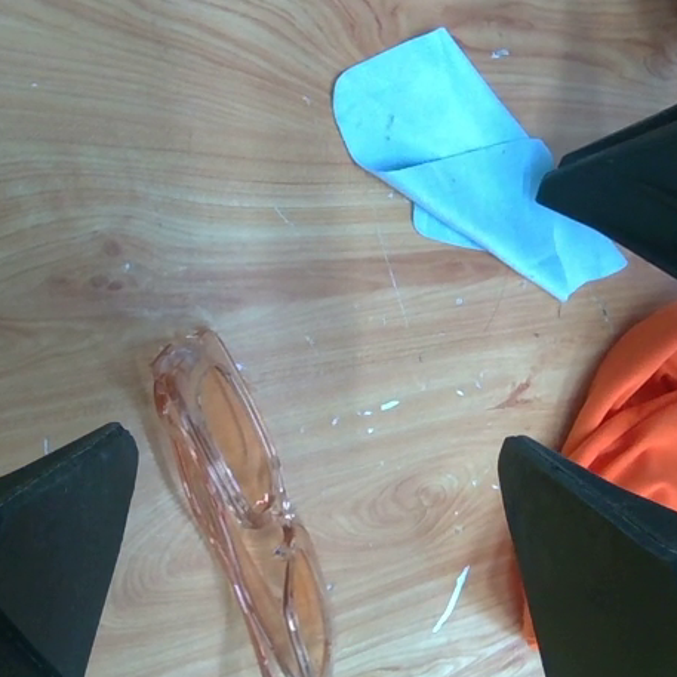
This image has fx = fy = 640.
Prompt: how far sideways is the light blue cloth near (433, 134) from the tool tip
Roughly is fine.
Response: Best guess: 4cm right.

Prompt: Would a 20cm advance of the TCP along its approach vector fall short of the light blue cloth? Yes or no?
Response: No

